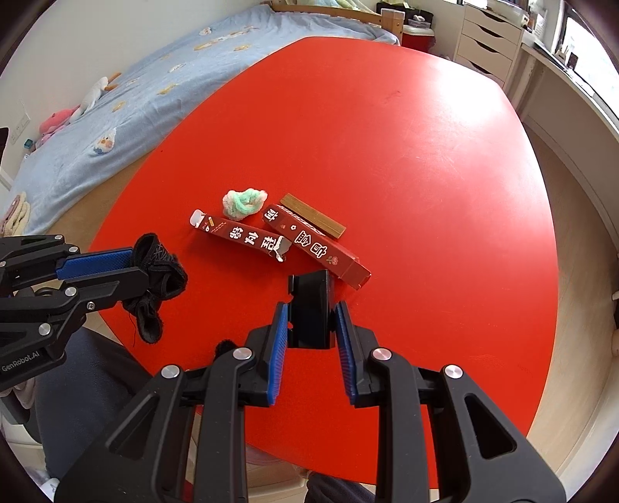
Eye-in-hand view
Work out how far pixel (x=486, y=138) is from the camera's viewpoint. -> 23.0 cm
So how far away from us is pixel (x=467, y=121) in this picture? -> 24.5 cm
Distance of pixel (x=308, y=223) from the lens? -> 18.9 cm
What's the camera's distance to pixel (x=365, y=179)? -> 20.8 cm
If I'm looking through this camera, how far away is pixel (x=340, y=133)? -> 23.8 cm
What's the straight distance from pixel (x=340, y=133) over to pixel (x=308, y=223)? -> 12.2 cm
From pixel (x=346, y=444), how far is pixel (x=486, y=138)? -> 37.0 cm
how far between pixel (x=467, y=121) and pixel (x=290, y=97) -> 25.2 cm
